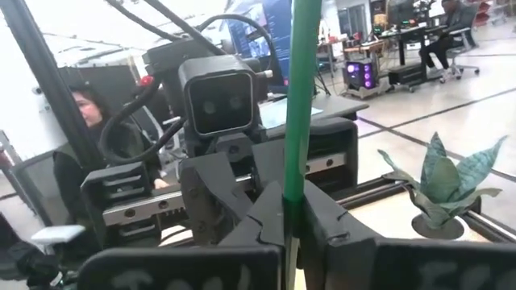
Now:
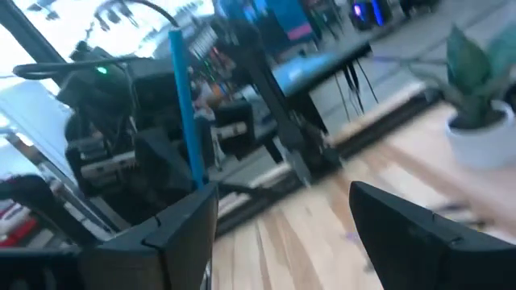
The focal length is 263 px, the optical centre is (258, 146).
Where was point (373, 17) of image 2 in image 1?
[363, 79]
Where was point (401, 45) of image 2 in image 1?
[380, 111]
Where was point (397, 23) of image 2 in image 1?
[381, 91]
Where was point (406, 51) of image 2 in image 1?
[384, 118]
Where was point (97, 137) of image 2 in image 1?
moved
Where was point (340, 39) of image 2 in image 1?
[331, 96]
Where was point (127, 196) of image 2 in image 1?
moved
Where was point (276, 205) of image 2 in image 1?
hidden
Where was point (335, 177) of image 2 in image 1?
hidden
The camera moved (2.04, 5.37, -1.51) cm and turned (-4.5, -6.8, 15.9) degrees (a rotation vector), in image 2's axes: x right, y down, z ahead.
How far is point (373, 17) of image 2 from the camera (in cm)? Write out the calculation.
Same point in image 1: (363, 79)
Lens distortion: small
Without the rotation = (363, 79) rotated by (4.5, 6.8, -15.9) degrees = (377, 19)
Disparity in x = 377 - 373 = 4 px, too small to triangulate
Estimated depth: about 439.0 cm
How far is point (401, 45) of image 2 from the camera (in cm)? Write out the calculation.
Same point in image 1: (380, 111)
Lens distortion: small
Without the rotation = (380, 111) rotated by (4.5, 6.8, -15.9) degrees = (404, 47)
Disparity in x = 404 - 401 = 3 px, too small to triangulate
Estimated depth: about 370.8 cm
